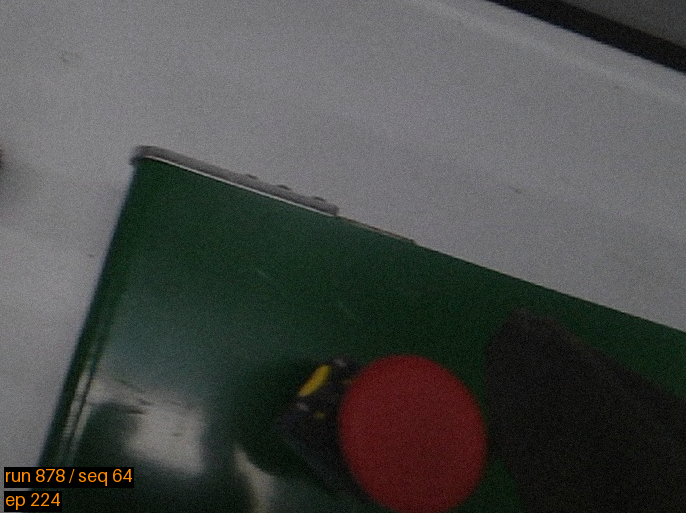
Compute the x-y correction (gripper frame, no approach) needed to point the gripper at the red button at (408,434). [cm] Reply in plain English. Depth aside, aligning with the red button at (408,434) needs a move of 4.1 centimeters right and 4.1 centimeters down.
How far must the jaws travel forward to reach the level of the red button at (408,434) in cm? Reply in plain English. Only counting the approach direction, the red button at (408,434) is forward of the fingertip plane by 4.3 centimeters.
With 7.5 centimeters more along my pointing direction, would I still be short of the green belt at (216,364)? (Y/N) Y
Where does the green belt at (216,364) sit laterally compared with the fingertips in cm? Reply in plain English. Laterally, the green belt at (216,364) lies away from the gripper tips by 0.8 centimeters left.
